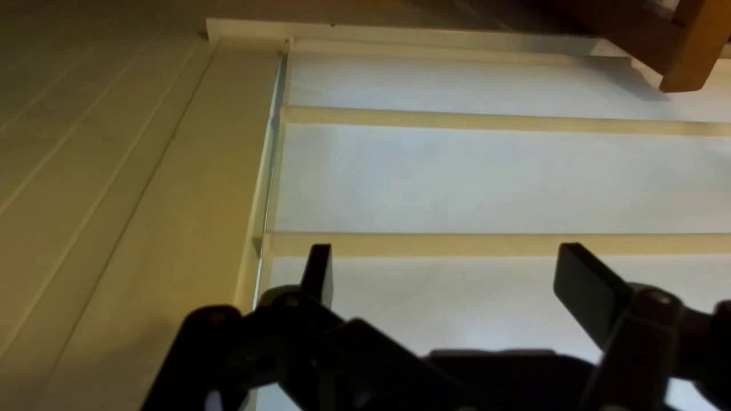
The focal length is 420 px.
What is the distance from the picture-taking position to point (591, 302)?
135 millimetres

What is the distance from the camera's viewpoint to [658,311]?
0.109m

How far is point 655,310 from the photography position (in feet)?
0.361
